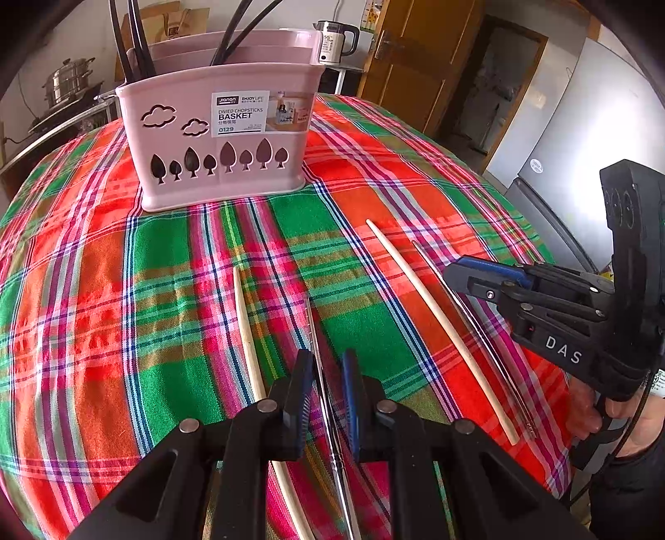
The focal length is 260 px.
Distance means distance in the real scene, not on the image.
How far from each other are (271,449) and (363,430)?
29mm

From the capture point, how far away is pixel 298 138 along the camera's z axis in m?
0.167

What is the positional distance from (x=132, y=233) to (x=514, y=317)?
24.8 cm

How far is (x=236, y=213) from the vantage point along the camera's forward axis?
6.81 inches

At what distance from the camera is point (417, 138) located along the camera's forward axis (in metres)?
0.355

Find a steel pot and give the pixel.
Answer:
(69, 81)

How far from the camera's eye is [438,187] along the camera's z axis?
0.837 feet

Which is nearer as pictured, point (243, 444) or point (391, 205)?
point (243, 444)

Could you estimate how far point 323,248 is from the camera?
17.2 cm

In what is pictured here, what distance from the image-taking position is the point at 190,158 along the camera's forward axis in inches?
5.83

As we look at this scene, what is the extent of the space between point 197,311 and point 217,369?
0.036m

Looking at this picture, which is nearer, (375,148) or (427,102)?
(375,148)

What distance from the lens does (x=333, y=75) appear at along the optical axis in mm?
939

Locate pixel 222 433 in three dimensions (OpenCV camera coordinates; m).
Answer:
(-0.033, 0.044, 0.065)

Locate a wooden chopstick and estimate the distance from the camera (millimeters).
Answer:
(247, 332), 125 millimeters

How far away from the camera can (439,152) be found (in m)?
0.335

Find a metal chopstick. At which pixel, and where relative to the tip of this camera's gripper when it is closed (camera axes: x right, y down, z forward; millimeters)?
[320, 361], offset (-4, 2, -3)

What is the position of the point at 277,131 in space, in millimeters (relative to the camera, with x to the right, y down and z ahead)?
(-37, -115, 156)

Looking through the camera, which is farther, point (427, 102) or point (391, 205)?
point (427, 102)

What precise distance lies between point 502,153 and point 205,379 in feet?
9.926
